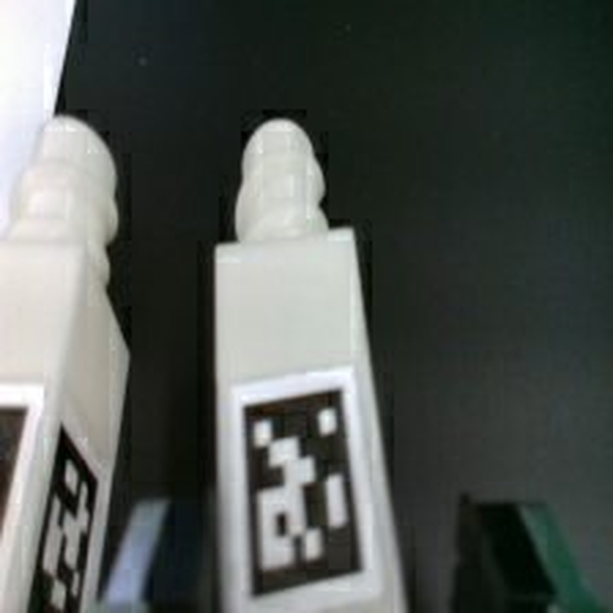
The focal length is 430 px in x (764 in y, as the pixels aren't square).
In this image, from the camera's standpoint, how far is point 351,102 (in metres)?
0.151

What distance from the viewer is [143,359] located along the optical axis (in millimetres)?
118

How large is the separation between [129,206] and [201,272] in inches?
1.06

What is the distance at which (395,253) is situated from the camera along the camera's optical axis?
5.19 inches

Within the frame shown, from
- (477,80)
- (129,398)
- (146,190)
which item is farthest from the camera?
(477,80)

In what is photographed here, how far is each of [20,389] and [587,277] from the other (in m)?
0.148

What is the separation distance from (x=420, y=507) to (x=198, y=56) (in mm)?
113

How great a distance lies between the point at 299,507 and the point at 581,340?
9.4 centimetres

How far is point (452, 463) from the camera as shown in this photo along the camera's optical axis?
112 millimetres

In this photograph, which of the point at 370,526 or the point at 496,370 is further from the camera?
the point at 496,370

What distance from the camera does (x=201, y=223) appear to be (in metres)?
0.133

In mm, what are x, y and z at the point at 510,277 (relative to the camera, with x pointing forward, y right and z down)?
(131, 60, -4)

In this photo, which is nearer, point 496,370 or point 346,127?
point 496,370

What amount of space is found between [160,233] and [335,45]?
0.074m

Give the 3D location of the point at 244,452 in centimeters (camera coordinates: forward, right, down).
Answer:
(7.9, -1.2, 1.6)

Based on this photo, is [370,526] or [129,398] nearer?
[370,526]

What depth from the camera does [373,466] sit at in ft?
0.264

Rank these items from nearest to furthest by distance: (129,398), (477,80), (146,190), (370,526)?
(370,526), (129,398), (146,190), (477,80)

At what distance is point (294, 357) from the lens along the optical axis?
0.282 feet

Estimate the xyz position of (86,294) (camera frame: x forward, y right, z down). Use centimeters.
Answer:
(9.4, -4.9, -0.1)

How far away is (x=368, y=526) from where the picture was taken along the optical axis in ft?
0.254

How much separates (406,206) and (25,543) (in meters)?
0.109

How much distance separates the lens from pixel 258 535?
0.077 meters
